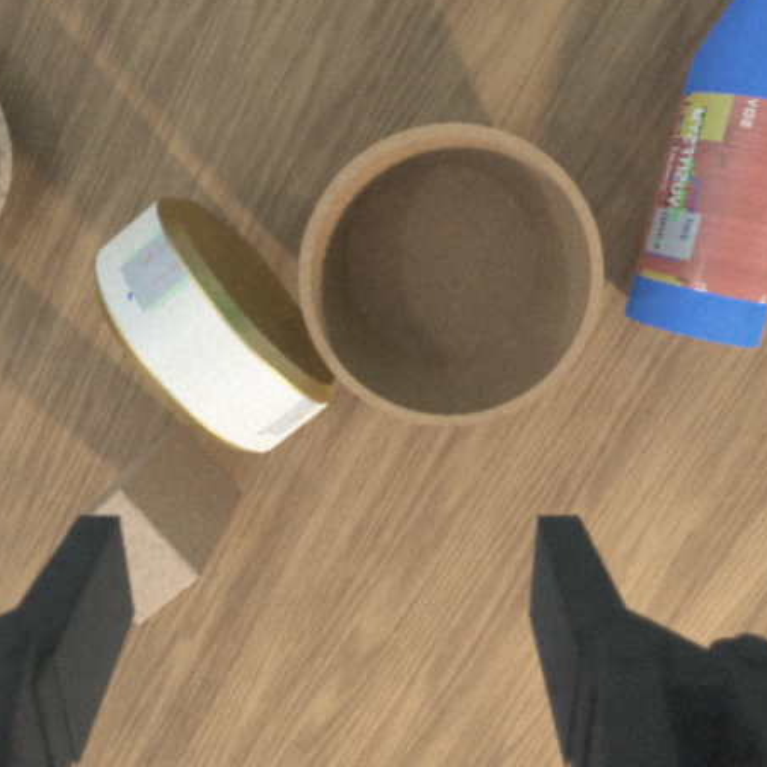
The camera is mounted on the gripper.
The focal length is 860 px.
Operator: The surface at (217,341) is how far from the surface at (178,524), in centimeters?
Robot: 7
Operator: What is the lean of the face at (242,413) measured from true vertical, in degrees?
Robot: 55
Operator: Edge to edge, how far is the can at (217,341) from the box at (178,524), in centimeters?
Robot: 3
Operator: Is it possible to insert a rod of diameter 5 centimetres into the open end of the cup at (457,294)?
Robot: Yes.
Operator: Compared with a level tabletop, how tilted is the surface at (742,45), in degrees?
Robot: 46
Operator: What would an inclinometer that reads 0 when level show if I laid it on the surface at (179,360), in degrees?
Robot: 2
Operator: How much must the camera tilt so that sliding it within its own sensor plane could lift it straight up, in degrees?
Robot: 77
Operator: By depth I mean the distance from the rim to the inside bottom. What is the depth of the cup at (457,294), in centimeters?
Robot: 6
